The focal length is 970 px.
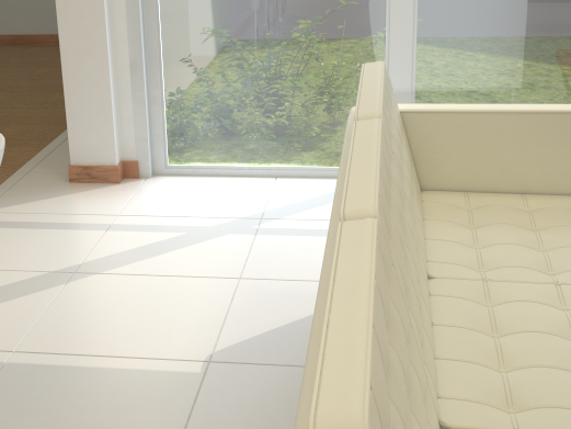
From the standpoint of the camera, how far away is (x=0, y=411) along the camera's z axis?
2975mm

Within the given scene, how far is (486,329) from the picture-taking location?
8.33ft

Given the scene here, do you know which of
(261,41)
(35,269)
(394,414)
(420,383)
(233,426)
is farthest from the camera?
(261,41)

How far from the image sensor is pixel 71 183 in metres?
5.13

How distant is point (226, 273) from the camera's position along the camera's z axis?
3.98 metres

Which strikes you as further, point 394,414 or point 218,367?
point 218,367

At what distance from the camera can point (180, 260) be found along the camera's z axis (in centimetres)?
411

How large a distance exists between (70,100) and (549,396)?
3.42 meters

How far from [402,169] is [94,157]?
259 cm

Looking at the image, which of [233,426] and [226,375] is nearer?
[233,426]

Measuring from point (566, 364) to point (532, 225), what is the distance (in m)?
0.97

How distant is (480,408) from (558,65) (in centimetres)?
307

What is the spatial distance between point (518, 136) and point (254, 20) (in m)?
1.90

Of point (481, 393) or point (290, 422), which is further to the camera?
point (290, 422)

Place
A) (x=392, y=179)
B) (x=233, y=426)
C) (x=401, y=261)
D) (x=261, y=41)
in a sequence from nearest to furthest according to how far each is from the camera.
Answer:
(x=401, y=261)
(x=392, y=179)
(x=233, y=426)
(x=261, y=41)

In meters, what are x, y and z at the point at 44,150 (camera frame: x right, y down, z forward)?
(-1.45, -0.38, 5.74)

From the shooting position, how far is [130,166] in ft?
17.0

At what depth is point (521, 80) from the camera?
16.1 ft

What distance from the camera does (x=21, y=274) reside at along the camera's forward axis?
157 inches

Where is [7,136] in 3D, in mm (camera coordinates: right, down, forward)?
(-1778, -498, 6085)

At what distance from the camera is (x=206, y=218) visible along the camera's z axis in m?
4.59

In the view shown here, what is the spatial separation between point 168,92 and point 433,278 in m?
2.64

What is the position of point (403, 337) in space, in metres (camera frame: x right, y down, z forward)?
(0.22, 0.23, 1.82)
